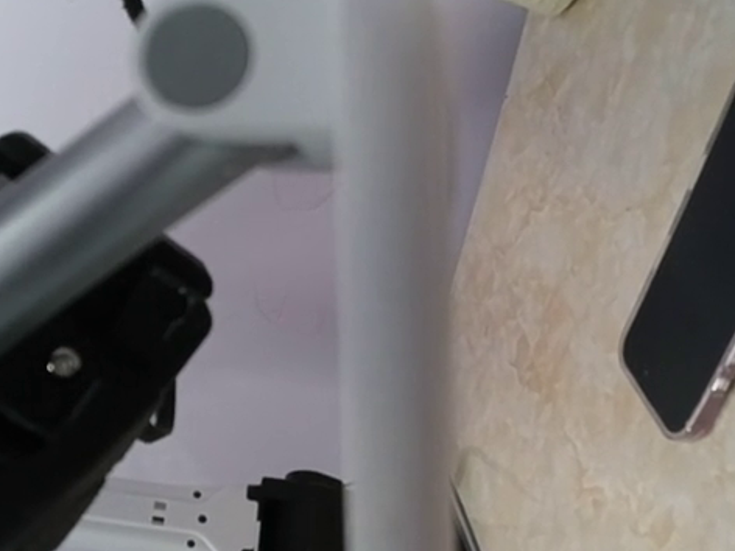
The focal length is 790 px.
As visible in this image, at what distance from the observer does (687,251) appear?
0.331m

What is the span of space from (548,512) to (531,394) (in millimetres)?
80

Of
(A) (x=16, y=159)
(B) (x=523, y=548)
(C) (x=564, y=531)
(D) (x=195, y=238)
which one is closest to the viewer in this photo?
(A) (x=16, y=159)

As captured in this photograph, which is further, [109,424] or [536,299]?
[536,299]

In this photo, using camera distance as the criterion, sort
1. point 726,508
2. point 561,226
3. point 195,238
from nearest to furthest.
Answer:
point 726,508, point 561,226, point 195,238

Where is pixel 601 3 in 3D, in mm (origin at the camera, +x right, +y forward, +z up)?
(150, 486, 176)

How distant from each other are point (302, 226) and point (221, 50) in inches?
25.76

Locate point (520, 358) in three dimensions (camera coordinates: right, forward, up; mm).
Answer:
(101, 517, -55)

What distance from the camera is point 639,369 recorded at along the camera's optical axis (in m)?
0.350

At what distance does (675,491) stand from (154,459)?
59.5cm

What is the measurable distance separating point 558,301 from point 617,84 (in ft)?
0.441

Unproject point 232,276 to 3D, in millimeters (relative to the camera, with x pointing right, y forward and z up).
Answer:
(-124, 725, -1)

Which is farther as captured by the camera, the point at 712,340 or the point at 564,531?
the point at 564,531

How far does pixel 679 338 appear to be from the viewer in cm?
32.6

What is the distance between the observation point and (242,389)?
30.51 inches

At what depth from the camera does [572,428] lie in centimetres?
42.7

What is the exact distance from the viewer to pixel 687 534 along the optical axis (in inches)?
12.12

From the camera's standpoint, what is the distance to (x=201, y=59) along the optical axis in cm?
6.2

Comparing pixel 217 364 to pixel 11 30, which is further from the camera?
pixel 217 364

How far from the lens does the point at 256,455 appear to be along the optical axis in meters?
0.813

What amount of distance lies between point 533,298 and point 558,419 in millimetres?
97

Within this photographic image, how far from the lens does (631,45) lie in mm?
438

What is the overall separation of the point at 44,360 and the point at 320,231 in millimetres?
561
